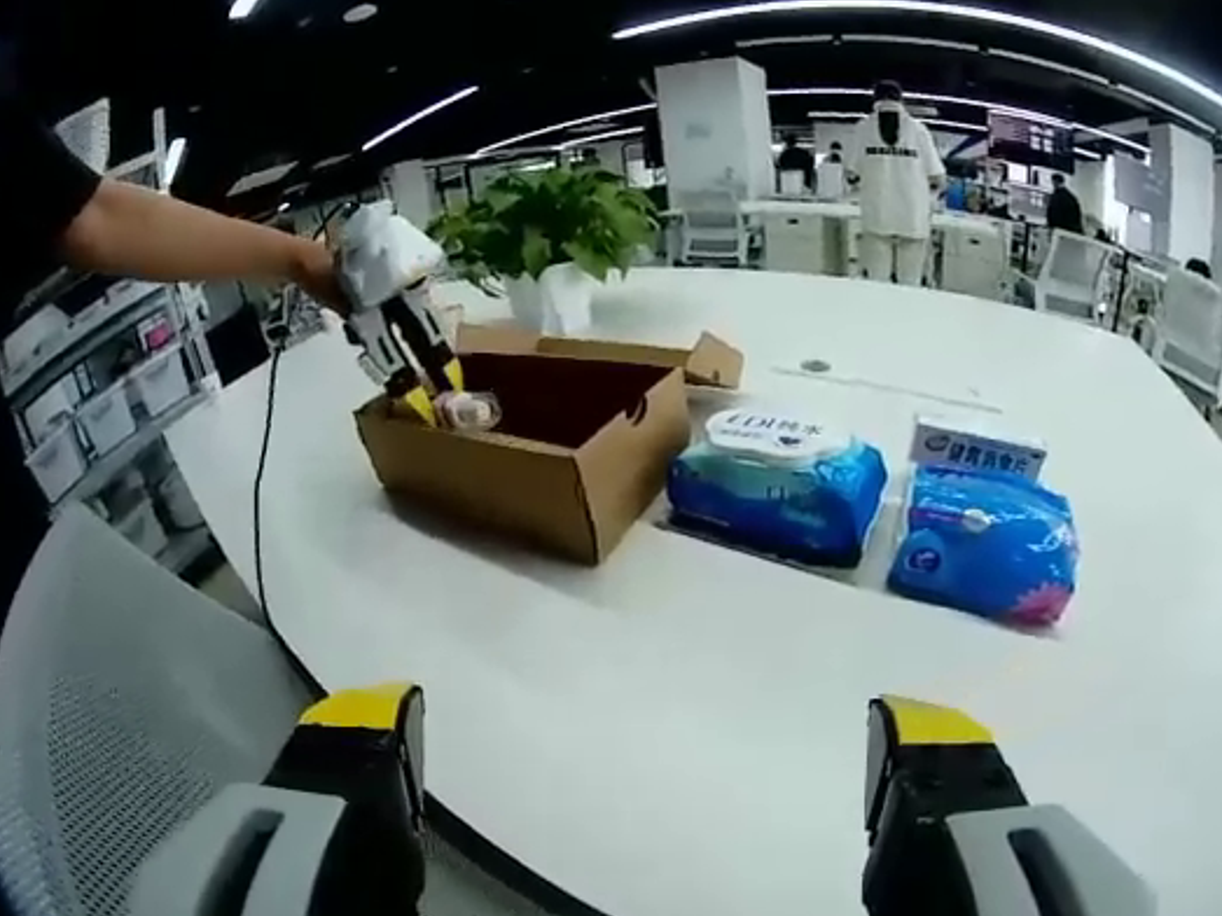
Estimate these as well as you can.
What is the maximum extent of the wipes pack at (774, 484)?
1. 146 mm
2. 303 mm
1
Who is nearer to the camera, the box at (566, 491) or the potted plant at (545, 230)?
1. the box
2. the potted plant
1
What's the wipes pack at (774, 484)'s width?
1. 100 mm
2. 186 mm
1
